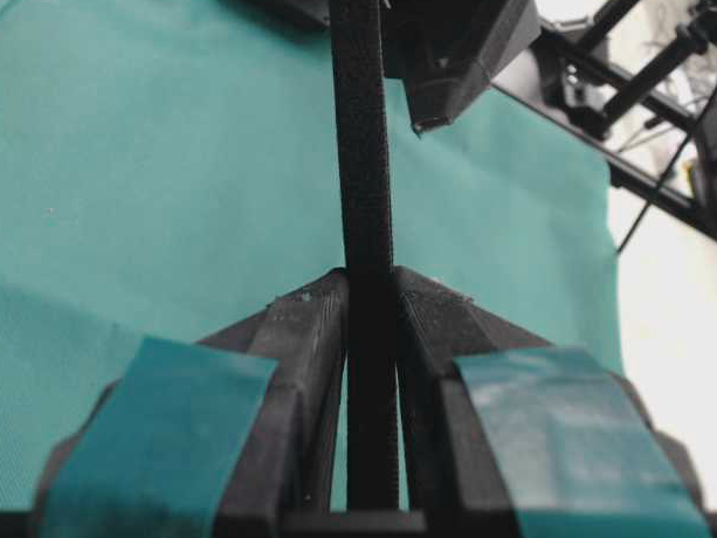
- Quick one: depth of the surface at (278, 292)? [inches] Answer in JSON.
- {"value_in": 17.6}
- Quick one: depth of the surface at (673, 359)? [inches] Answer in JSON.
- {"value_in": 25.4}
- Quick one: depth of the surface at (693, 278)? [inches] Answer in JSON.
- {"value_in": 29.6}
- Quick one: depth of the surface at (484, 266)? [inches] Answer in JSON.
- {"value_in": 22.5}
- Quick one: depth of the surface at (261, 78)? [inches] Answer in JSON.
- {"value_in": 21.7}
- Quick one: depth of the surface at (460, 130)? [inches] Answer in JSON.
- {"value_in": 26.0}
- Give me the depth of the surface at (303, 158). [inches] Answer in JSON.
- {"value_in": 20.8}
